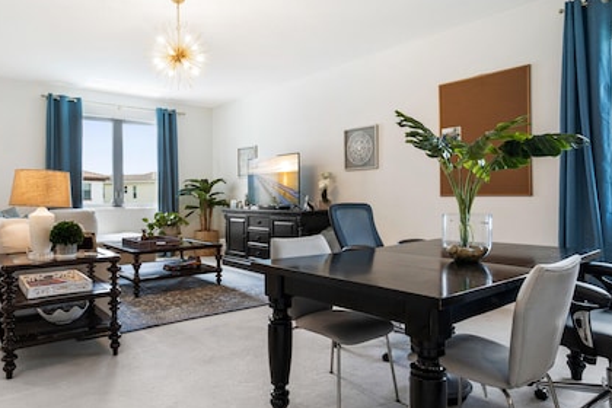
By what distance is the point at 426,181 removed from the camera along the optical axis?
4795 mm

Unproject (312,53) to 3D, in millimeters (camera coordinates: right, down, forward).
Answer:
(70, -1812, 5298)

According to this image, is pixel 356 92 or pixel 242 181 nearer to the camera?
pixel 356 92

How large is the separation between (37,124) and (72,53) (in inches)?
70.3

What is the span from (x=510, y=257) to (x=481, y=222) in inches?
14.8

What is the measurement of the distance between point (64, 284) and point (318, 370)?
167cm

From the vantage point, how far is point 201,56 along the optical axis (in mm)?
5125

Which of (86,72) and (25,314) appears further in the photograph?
(86,72)

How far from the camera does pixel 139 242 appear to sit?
4855mm

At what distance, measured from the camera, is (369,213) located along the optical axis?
380cm

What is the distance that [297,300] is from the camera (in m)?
2.39

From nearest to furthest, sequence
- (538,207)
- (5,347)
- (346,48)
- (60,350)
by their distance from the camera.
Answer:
(5,347) < (60,350) < (538,207) < (346,48)

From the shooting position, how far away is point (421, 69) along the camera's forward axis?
487 centimetres

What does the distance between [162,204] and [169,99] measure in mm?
1833

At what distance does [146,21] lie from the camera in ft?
13.7

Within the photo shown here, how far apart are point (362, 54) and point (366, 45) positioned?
30 cm

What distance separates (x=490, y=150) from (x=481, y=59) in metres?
2.55

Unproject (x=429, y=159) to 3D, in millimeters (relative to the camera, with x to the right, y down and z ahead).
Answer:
(1287, -469, 4717)

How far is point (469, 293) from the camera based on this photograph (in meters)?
1.49

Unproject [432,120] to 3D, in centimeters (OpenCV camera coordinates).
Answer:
(133, -89, 475)

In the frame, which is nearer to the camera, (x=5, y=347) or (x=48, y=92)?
(x=5, y=347)

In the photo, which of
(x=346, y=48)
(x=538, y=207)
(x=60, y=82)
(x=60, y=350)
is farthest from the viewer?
(x=60, y=82)

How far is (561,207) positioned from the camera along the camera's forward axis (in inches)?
143
